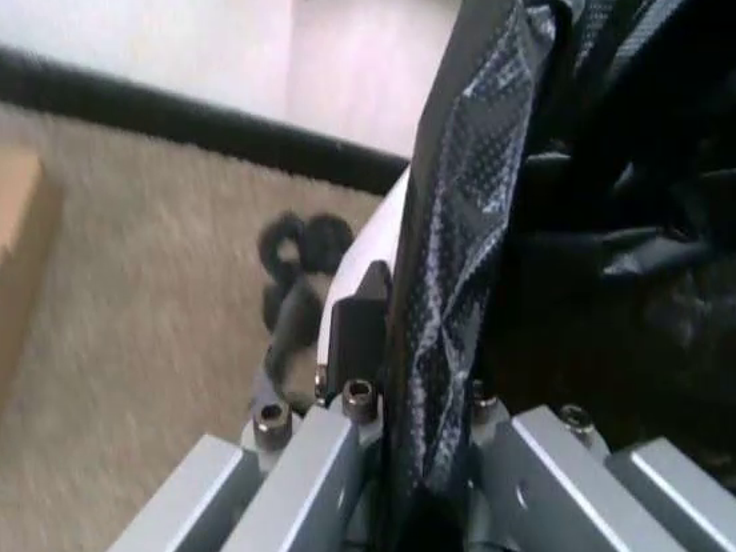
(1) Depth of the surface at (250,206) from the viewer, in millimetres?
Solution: approx. 471 mm
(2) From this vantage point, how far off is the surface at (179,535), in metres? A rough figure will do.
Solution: approx. 0.06 m
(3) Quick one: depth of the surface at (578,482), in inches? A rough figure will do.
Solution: approx. 3 in
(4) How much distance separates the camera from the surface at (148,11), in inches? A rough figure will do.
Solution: approx. 14 in
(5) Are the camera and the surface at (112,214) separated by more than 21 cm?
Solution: yep
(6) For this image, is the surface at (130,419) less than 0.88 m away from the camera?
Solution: yep
